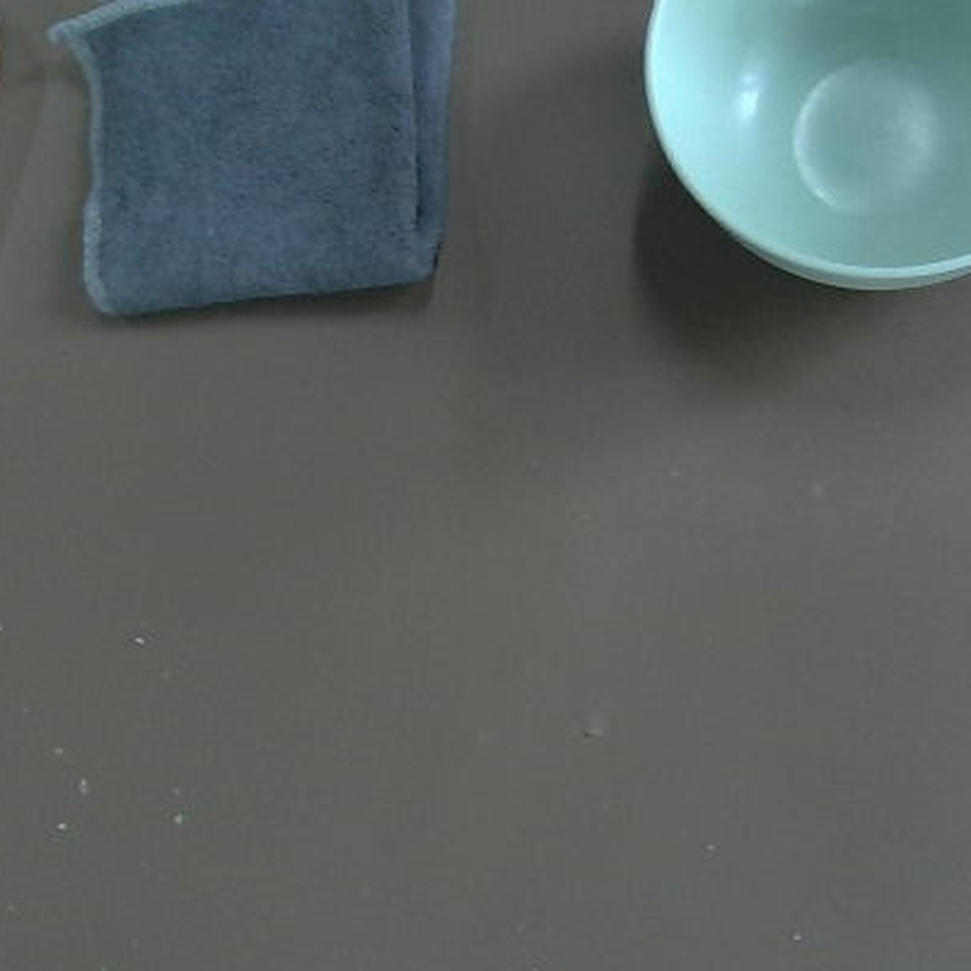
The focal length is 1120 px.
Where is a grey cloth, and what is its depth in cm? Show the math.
Position in the image: (269, 90)
Edges: (90, 144), (445, 104)
Size in the image = √((445 - 90)² + (144 - 104)²) = 357 px
True size ≈ 13.2 cm
Depth = focal length · true size / size in the image = 1120 · 13.2 / 357 = 41.4 cm
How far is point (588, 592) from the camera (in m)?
0.354
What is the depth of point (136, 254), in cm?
38.5
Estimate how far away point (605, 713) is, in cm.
34.7
